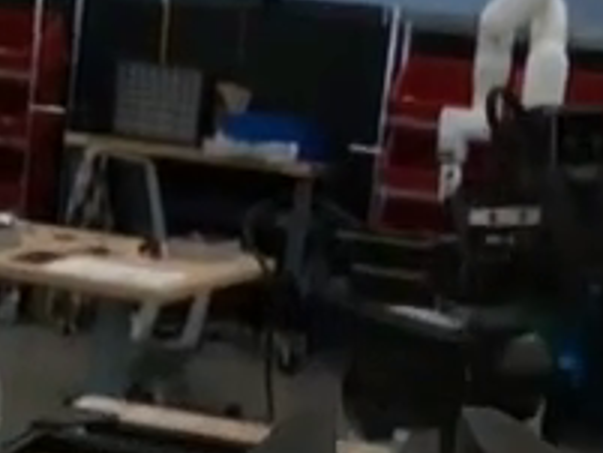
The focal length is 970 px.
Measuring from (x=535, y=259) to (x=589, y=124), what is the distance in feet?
0.360

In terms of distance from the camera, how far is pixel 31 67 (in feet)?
16.210

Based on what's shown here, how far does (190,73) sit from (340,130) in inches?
29.49

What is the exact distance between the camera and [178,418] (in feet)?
3.106

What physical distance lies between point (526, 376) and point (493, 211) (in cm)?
15.6

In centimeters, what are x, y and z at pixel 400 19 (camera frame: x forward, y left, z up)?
(473.3, -47.8, 98.6)

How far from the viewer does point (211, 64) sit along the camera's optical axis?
188.88 inches

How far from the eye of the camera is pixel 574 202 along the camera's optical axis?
1.992 feet

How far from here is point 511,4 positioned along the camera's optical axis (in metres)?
2.616

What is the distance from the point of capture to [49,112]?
16.116ft

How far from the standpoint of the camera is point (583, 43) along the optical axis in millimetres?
4754

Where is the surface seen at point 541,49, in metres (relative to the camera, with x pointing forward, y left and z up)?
(2.585, -0.635, 0.463)

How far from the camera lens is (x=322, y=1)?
15.815 ft

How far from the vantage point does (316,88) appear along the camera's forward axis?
4703 millimetres

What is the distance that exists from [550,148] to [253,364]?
3.315m

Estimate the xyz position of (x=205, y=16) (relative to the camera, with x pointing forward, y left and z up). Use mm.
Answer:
(4856, 467, 1021)
